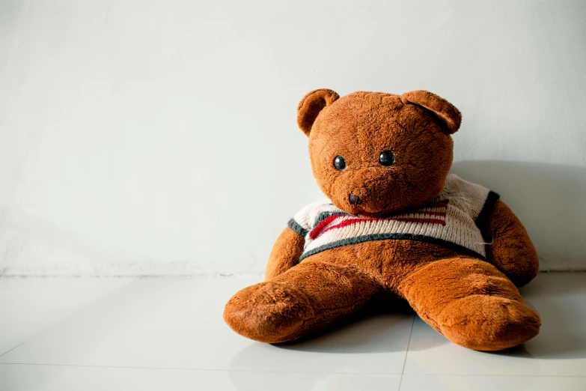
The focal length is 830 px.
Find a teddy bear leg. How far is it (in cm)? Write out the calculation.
Pixel: (298, 301)
Edge pixels: (225, 320), (373, 280)
Size in pixels = sqrt((373 - 225)^2 + (320 - 280)^2) = 153 px
True size ≈ 16.0 cm
Depth = focal length * true size / size in pixels = 830 * 16.0 / 153 = 86.8 cm
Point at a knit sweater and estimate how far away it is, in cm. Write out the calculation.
Pixel: (404, 225)
Edge pixels: (289, 226), (489, 211)
Size in pixels = sqrt((489 - 289)^2 + (226 - 211)^2) = 201 px
True size ≈ 23.9 cm
Depth = focal length * true size / size in pixels = 830 * 23.9 / 201 = 98.7 cm
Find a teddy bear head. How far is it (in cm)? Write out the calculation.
Pixel: (379, 147)
Edge pixels: (309, 140), (451, 155)
Size in pixels = sqrt((451 - 309)^2 + (155 - 140)^2) = 143 px
True size ≈ 16.4 cm
Depth = focal length * true size / size in pixels = 830 * 16.4 / 143 = 95.2 cm
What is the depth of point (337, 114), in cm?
97.4
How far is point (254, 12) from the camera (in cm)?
116.9
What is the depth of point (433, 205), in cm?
98.8
